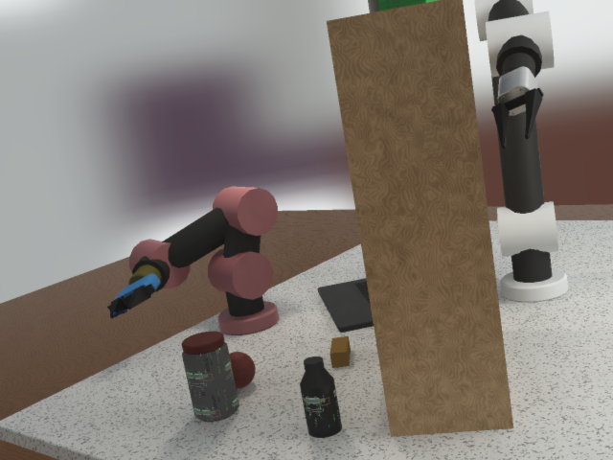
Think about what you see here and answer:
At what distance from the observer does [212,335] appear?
4.189 feet

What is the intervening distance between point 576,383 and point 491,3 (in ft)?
2.62

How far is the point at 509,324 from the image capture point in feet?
4.84

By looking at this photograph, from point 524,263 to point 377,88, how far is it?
731 millimetres

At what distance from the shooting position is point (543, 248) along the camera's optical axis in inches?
61.71

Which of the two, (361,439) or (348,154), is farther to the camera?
(361,439)

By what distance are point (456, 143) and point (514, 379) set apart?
0.45 meters

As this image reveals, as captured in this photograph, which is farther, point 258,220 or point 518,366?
point 258,220

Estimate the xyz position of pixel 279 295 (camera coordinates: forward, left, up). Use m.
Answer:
(1.930, 0.070, -0.167)

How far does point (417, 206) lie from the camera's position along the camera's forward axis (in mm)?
1031

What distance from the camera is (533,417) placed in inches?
43.42

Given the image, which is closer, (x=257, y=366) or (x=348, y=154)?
(x=348, y=154)

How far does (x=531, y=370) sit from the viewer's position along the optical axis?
125.8 centimetres

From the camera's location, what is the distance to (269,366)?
4.816ft

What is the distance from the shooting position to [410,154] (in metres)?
1.02

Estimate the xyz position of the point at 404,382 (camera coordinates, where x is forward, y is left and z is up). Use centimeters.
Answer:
(109.4, -14.2, -22.1)

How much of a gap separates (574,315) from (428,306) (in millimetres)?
533
